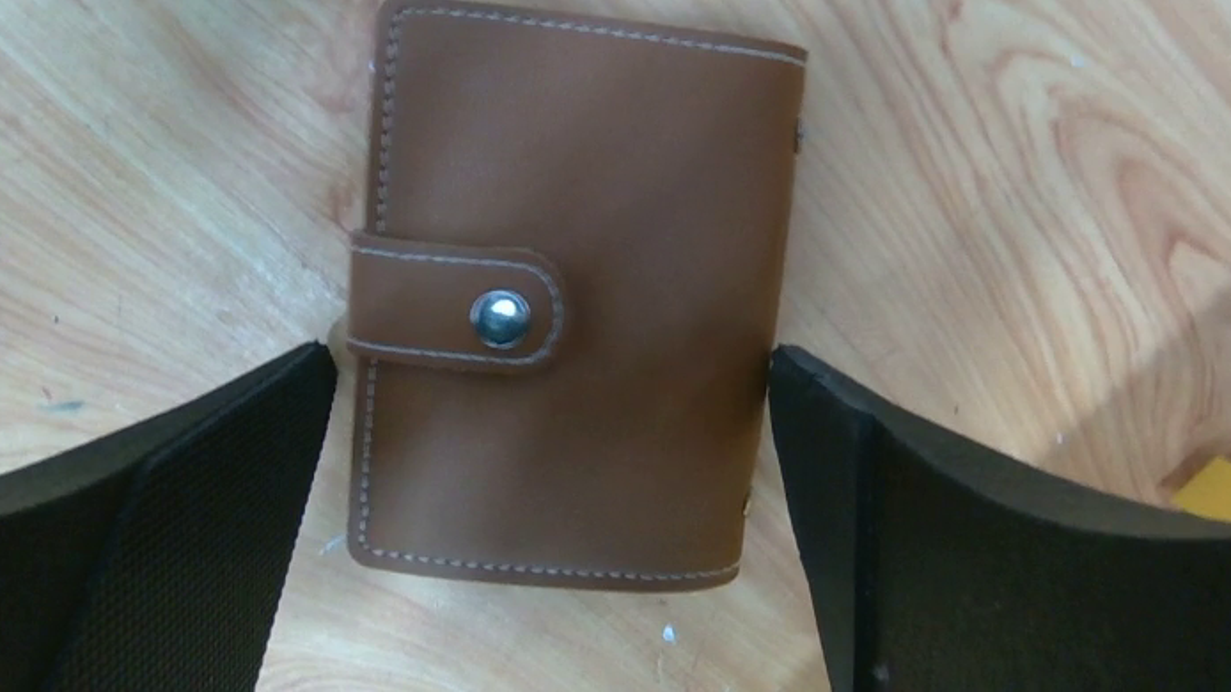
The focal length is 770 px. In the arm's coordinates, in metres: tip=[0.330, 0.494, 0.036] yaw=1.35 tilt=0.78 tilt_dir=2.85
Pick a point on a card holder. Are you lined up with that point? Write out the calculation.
Card holder: at (572, 286)
Spot straight below the gripper: (549, 361)
Offset right in the image ≈ 0.004 m
Offset up in the image ≈ 0.016 m
Image right, in the arm's axes = (cos(yaw), sin(yaw)) = (cos(1.35), sin(1.35)) = (0.219, 0.976)
Image up, in the arm's axes = (-sin(yaw), cos(yaw)) = (-0.976, 0.219)
Move = offset right * image right + offset up * image up = 0.004 * (0.219, 0.976) + 0.016 * (-0.976, 0.219) = (-0.015, 0.007) m
New position = tip + move = (0.330, 0.494) + (-0.015, 0.007) = (0.315, 0.501) m
Distance to move = sqrt((-0.015)^2 + 0.007^2) = 0.017 m
Lined up (within 0.02 m)? 0.017 < 0.02, so yes
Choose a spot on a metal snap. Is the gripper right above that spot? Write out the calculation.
Metal snap: at (501, 316)
Spot straight below the gripper: (549, 361)
Offset right in the image ≈ -0.009 m
Offset up in the image ≈ 0.011 m
Image right, in the arm's axes = (cos(yaw), sin(yaw)) = (cos(1.35), sin(1.35)) = (0.219, 0.976)
Image up, in the arm's axes = (-sin(yaw), cos(yaw)) = (-0.976, 0.219)
Move = offset right * image right + offset up * image up = -0.009 * (0.219, 0.976) + 0.011 * (-0.976, 0.219) = (-0.013, -0.006) m
New position = tip + move = (0.330, 0.494) + (-0.013, -0.006) = (0.317, 0.488) m
Distance to move = sqrt((-0.013)^2 + (-0.006)^2) = 0.014 m
Lined up (within 0.02 m)? 0.014 < 0.02, so yes
